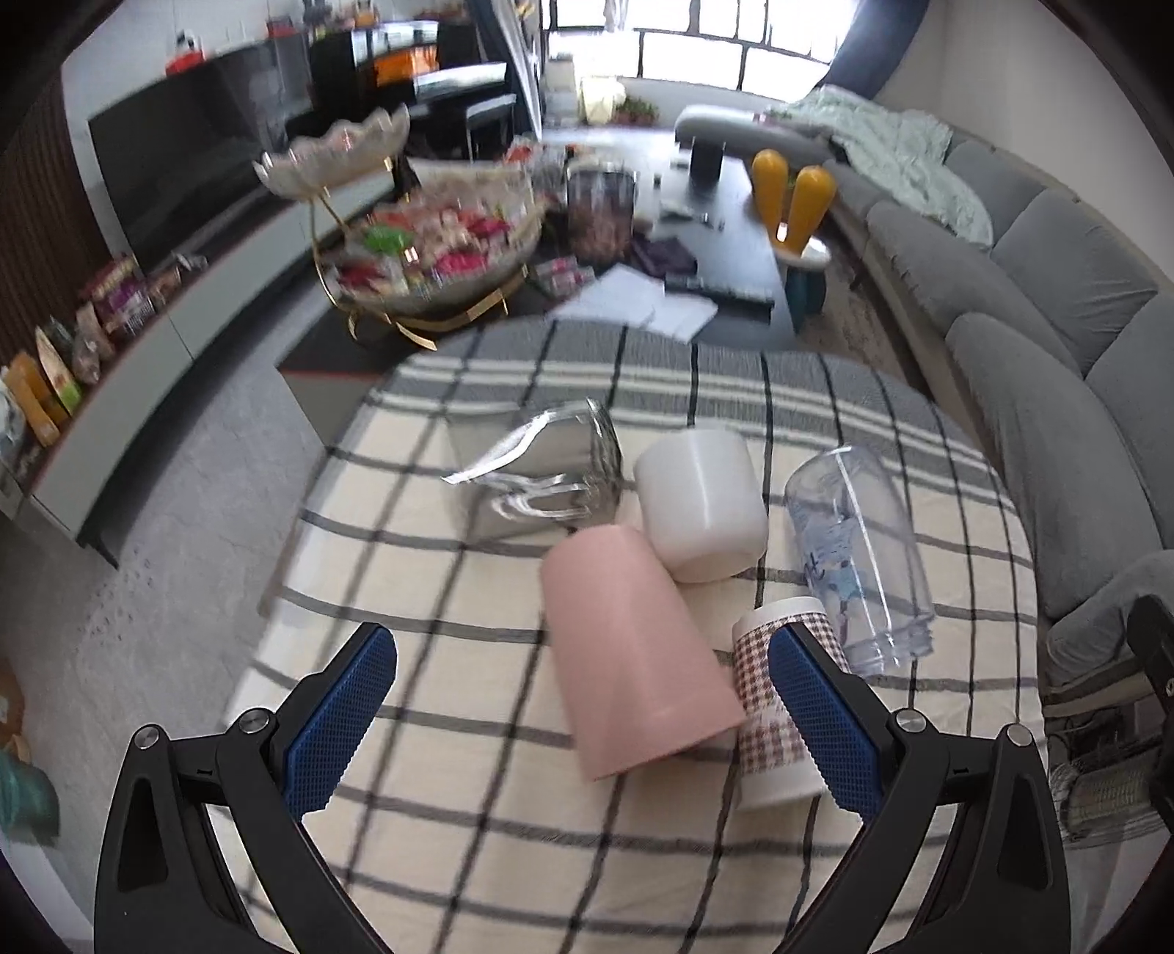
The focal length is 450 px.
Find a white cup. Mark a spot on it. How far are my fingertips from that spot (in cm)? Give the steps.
Where the fingertips would meet: at (581, 616), depth ≈ 13.1 cm
White cup: at (703, 508), depth ≈ 21.5 cm
Ahead = object depth − fingertip depth = 21.5 − 13.1 = 8.4 cm
Right of the fingertips ≈ 5.9 cm
Down from the fingertips ≈ -3.0 cm
Total distance = √(ahead² + right² + down²) = √(8.4² + 5.9² + (-3.0)²) = 10.7 cm
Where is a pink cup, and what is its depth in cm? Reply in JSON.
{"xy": [646, 690], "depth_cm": 15.9}
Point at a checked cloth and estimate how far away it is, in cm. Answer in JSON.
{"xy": [462, 829], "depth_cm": 17.8}
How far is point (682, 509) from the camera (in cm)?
21.7
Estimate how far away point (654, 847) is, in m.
0.173
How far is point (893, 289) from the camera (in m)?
1.033
